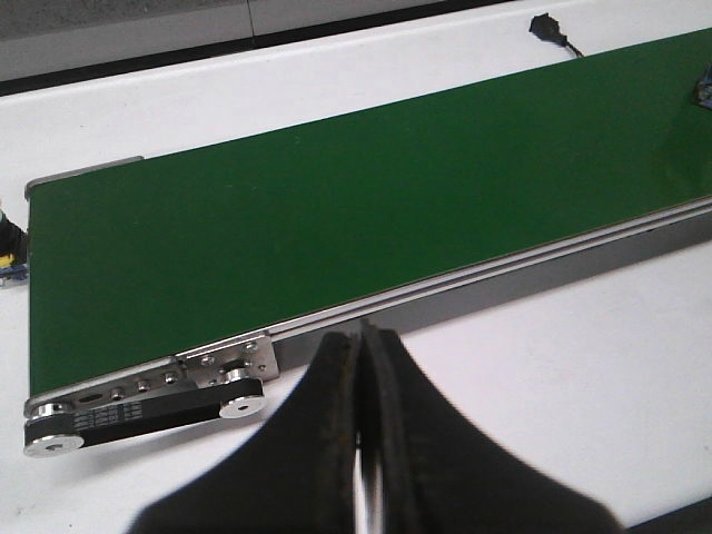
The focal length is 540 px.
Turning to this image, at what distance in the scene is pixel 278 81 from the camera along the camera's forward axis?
0.525 meters

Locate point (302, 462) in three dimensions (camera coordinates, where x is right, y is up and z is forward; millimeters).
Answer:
(-7, -28, 70)

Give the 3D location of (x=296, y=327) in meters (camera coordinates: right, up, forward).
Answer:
(-0.036, -0.050, 0.322)

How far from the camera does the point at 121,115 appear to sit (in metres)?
0.500

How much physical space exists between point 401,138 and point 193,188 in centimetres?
14.8

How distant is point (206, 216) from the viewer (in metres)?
0.354

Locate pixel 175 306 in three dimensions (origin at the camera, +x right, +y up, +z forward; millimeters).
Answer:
(-106, -37, 319)

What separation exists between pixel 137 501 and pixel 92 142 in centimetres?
30.4

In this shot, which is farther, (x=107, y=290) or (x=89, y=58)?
(x=89, y=58)

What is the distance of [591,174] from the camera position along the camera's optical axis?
370mm

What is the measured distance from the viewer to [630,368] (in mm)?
367

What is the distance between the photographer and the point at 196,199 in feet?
1.186

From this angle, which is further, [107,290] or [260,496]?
[107,290]

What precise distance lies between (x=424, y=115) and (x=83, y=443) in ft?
0.985

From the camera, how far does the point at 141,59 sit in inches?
21.03

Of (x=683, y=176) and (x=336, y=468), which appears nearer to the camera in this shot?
(x=336, y=468)

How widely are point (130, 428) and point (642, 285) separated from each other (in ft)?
1.164

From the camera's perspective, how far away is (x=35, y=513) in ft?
1.054

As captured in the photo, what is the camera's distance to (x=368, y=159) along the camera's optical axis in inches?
14.94

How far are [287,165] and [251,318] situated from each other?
117 millimetres

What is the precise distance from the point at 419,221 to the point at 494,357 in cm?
10.8

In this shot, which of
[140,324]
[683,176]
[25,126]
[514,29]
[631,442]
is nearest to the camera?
[140,324]

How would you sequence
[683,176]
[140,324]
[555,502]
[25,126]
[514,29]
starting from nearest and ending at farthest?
1. [555,502]
2. [140,324]
3. [683,176]
4. [25,126]
5. [514,29]
